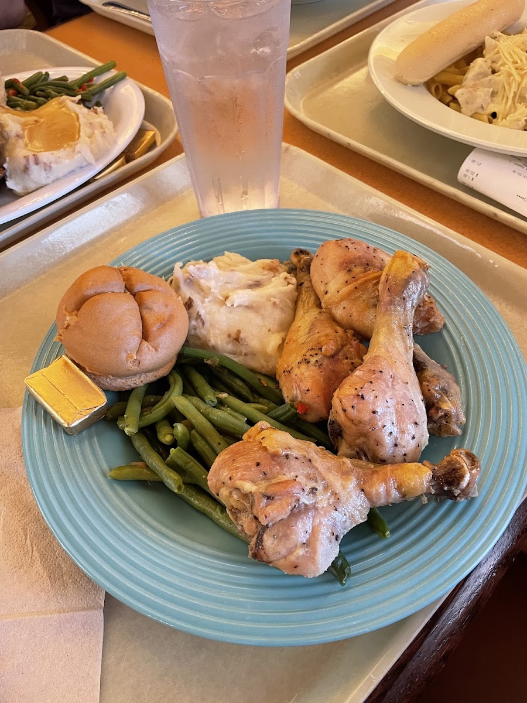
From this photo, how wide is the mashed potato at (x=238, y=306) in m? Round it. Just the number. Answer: 0.08
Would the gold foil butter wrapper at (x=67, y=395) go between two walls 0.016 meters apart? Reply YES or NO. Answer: NO
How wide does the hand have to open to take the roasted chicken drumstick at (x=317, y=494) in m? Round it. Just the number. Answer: 0.06
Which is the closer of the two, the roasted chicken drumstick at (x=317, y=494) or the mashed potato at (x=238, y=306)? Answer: roasted chicken drumstick
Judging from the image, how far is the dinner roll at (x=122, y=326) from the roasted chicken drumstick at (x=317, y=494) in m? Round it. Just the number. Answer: 0.14
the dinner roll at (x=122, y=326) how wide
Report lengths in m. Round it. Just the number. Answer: 0.07
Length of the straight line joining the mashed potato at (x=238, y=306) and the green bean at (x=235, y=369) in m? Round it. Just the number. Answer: 0.04
